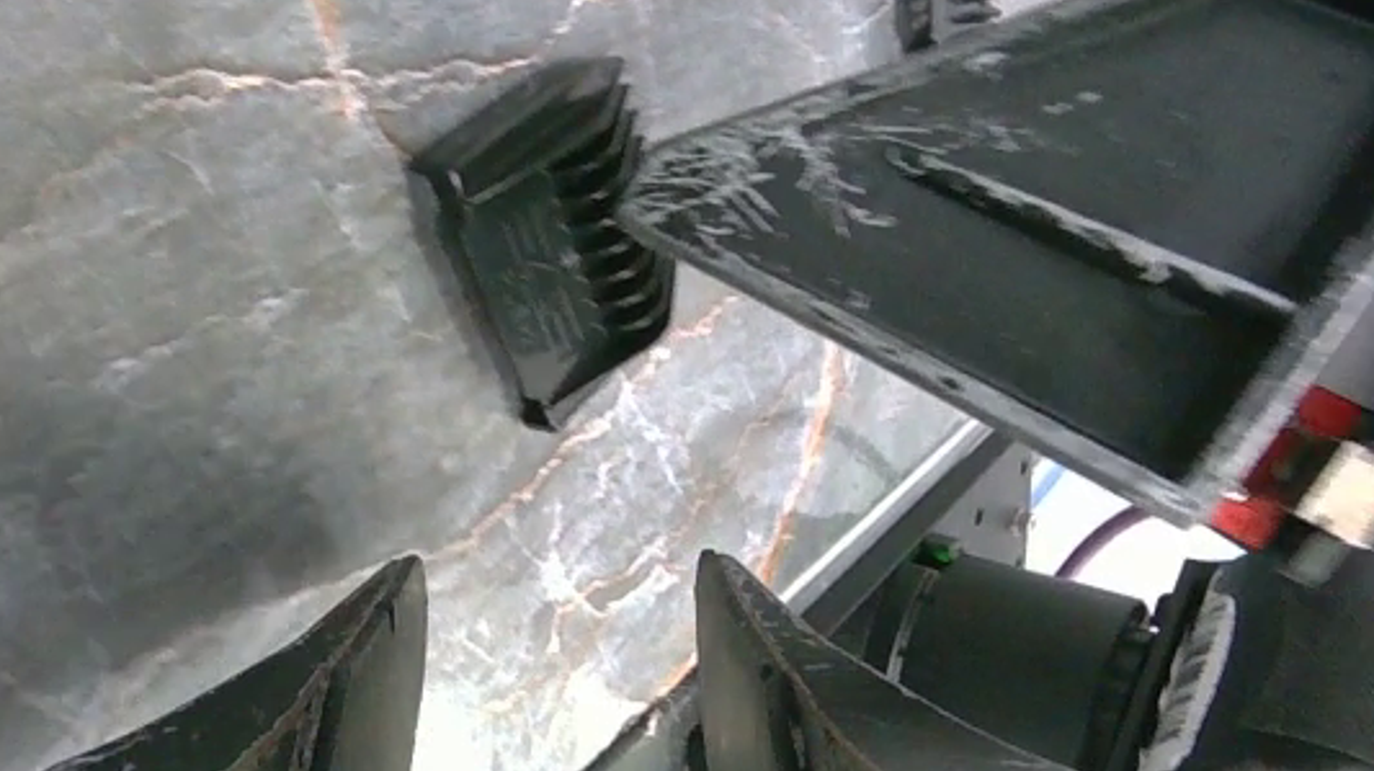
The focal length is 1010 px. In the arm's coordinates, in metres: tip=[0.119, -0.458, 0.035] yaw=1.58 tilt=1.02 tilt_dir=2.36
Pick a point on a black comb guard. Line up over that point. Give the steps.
Black comb guard: pixel (524, 179)
Spot straight below the gripper: (437, 549)
Gap right in the image ≈ 0.011 m
Gap up in the image ≈ 0.059 m
Image right, in the arm's axes = (cos(yaw), sin(yaw)) = (cos(1.58), sin(1.58)) = (-0.009, 1.000)
Image up, in the arm's axes = (-sin(yaw), cos(yaw)) = (-1.000, -0.009)
Move = gap right × image right + gap up × image up = 0.011 × (-0.009, 1.000) + 0.059 × (-1.000, -0.009) = (-0.059, 0.010) m
Goal = tip + move = (0.119, -0.458) + (-0.059, 0.010) = (0.060, -0.448) m
Distance to move = √((-0.059)² + 0.010²) = 0.060 m
Already lined up (within 0.02 m)? 0.060 ≥ 0.02, so no
